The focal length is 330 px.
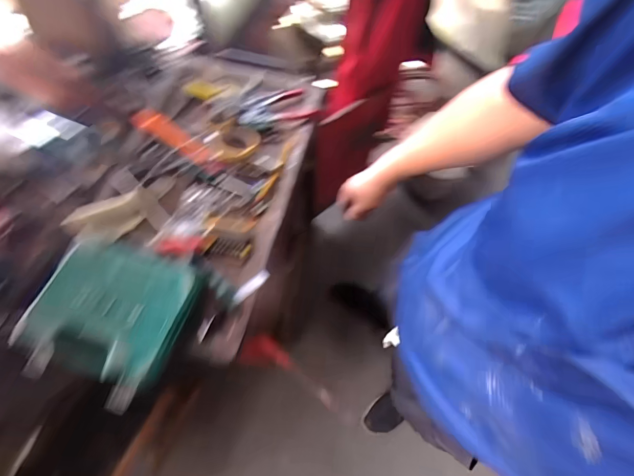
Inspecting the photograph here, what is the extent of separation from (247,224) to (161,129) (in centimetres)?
31.6

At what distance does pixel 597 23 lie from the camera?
0.229 m

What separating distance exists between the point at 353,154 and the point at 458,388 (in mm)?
1408

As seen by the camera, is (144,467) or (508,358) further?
(144,467)

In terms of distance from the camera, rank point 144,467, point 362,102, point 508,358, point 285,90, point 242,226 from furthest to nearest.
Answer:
1. point 144,467
2. point 362,102
3. point 285,90
4. point 242,226
5. point 508,358

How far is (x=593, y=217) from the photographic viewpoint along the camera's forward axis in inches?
6.85

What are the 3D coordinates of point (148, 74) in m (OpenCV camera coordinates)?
(-0.493, -0.476, 0.975)

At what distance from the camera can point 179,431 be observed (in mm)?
1282

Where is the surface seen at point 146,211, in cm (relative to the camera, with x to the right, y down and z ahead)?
(-35.1, -5.4, 68.7)

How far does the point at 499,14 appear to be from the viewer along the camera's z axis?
1.630 meters

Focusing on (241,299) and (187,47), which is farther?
(187,47)

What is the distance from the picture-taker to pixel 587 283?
0.175 meters

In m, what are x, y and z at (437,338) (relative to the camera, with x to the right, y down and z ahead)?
(0.113, 0.094, 0.313)

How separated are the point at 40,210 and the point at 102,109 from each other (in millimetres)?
311

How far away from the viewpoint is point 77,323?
0.556 metres

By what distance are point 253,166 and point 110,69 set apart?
0.632 m

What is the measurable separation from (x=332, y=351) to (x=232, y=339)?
42.54 inches

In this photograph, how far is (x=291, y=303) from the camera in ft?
5.194

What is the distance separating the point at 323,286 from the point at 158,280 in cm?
103.6

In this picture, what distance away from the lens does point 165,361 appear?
1.928 feet

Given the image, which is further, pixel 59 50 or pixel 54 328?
pixel 59 50

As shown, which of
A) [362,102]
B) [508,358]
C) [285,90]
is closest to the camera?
[508,358]

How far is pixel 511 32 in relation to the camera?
1.728 metres
